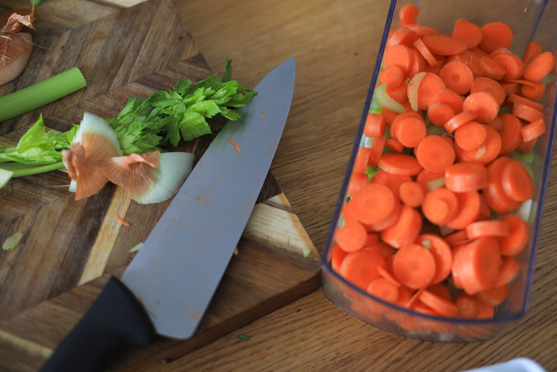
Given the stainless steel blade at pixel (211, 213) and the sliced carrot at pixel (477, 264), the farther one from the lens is the stainless steel blade.
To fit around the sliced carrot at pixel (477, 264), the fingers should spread 3 centimetres.
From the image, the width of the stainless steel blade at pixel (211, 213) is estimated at 5 centimetres.
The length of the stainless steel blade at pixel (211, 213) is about 19 centimetres.
